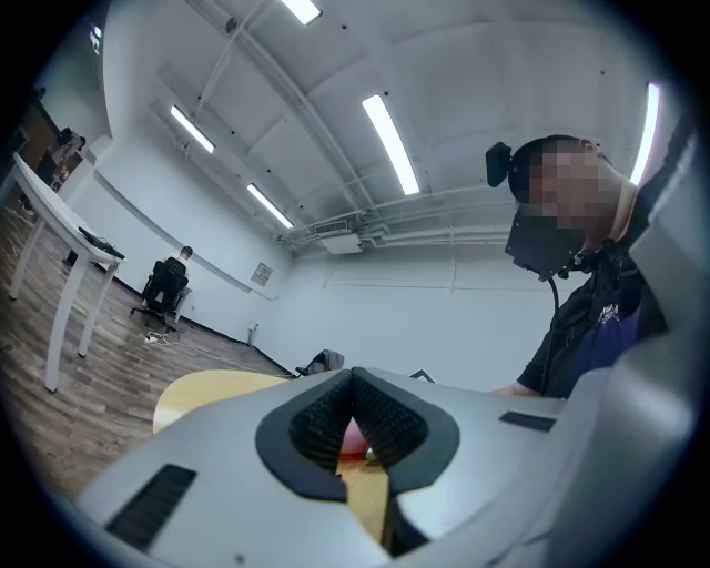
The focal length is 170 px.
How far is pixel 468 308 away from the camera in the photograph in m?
2.264

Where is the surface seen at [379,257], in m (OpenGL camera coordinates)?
(0.582, 0.522, -3.702)

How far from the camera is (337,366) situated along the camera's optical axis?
2.349m

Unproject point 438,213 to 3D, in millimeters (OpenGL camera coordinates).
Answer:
(1649, 1319, -2927)

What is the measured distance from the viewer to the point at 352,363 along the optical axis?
276.7 centimetres

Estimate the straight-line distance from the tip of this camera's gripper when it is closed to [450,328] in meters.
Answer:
2.693

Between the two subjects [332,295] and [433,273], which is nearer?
[433,273]

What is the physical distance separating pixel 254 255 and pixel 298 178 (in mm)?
2586

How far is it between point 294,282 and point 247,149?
3673mm

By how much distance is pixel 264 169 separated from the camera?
3.136m

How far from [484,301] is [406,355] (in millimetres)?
1474

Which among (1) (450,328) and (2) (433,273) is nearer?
(1) (450,328)

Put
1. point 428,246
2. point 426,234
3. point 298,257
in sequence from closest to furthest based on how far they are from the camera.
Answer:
1. point 426,234
2. point 428,246
3. point 298,257

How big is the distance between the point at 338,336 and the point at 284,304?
223.6 cm

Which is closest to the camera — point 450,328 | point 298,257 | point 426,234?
point 450,328

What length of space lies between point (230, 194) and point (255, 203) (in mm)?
804

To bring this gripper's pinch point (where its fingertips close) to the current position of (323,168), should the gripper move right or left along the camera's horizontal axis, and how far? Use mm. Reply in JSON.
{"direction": "left", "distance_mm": 606}

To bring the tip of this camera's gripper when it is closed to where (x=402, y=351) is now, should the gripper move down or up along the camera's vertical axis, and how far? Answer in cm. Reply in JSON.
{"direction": "down", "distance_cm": 105.7}

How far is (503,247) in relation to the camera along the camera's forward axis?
2.352m

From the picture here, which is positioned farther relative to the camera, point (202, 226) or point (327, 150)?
point (202, 226)

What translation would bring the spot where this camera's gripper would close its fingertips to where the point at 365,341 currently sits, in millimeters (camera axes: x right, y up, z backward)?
(197, -1019, -2765)

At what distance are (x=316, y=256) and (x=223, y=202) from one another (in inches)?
121.39

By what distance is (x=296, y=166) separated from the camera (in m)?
2.971

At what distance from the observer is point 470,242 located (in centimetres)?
238.2

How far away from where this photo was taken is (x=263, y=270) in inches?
184.86

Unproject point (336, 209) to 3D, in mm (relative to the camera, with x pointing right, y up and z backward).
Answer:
(-410, 1708, -3766)

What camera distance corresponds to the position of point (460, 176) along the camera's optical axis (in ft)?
7.652
